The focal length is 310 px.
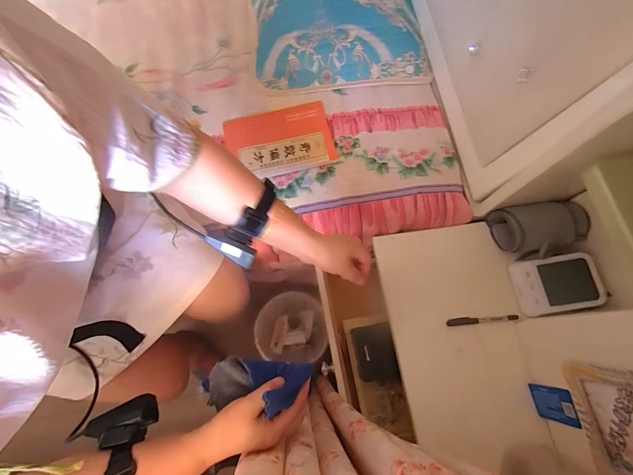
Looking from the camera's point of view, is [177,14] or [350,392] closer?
[350,392]

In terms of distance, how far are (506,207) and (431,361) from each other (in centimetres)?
33.1

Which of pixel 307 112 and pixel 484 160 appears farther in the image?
pixel 307 112

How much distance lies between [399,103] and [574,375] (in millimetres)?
578

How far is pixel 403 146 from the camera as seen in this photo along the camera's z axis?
2.119 feet

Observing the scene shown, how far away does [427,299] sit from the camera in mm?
633

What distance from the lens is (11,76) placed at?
14.5cm

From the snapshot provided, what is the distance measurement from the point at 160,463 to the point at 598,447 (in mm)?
549

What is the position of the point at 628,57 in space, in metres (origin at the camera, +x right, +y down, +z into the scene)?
(0.387, -0.224, 0.380)

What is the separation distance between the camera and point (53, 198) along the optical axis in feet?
0.68

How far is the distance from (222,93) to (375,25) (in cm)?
38.9

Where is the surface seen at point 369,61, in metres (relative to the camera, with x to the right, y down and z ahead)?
(0.121, -0.398, 0.694)

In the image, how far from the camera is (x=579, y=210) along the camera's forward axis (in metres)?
0.57

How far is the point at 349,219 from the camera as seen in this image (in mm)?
617

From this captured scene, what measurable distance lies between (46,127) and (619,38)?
0.60 meters

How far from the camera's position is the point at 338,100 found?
68.7cm

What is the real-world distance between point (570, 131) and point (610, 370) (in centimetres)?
32.4

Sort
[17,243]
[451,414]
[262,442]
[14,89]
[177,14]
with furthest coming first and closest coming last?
[177,14] > [451,414] > [262,442] > [17,243] > [14,89]

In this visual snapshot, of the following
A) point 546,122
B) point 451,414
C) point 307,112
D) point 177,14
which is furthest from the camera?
point 177,14

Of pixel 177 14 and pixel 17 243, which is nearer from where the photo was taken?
pixel 17 243

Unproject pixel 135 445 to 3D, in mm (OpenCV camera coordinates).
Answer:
(-192, 221, 327)

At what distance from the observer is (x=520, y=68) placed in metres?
0.50

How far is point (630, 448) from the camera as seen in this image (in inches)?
14.70
